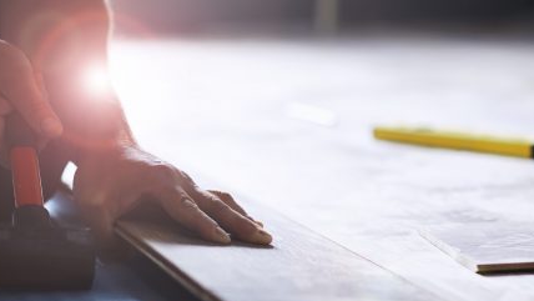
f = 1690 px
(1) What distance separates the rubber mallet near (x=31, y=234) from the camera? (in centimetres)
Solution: 161.5 cm
